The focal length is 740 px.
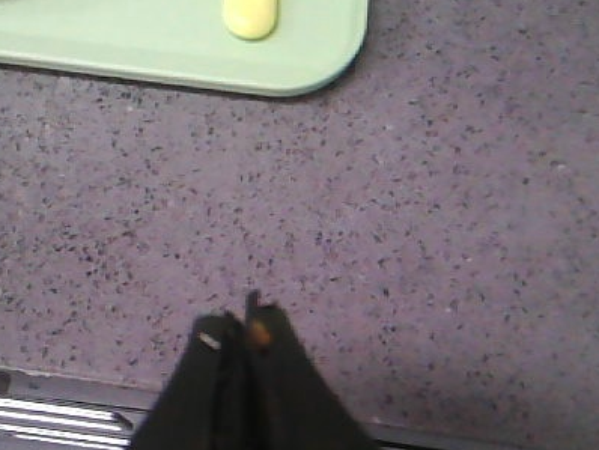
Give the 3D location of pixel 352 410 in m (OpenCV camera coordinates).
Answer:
(0.017, 0.060, 0.251)

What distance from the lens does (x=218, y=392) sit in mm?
89

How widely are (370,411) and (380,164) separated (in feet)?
0.293

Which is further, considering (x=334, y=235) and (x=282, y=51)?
(x=282, y=51)

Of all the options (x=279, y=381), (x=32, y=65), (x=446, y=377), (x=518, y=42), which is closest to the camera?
(x=279, y=381)

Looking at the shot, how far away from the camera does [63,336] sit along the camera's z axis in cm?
25.1

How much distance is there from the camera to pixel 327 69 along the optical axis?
28.4cm

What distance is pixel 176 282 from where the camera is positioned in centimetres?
26.1

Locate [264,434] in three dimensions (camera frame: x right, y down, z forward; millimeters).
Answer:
(-4, 23, 85)

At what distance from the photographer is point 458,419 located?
9.96 inches

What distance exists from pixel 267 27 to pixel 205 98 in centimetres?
3.9

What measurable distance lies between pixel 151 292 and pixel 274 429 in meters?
0.183

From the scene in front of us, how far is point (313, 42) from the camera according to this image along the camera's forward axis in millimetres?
296

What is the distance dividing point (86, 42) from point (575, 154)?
195mm

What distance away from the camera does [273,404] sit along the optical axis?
0.087m

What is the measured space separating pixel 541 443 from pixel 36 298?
0.567ft

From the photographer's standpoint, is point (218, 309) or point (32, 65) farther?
point (32, 65)

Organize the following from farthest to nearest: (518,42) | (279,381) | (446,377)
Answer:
(518,42) > (446,377) > (279,381)

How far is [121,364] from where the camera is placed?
0.249 metres

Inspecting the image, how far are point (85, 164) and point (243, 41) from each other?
0.267 ft

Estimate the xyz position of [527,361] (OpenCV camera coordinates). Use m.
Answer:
(0.075, 0.045, 0.261)

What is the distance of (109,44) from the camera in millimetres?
291

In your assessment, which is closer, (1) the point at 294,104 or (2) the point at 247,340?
(2) the point at 247,340
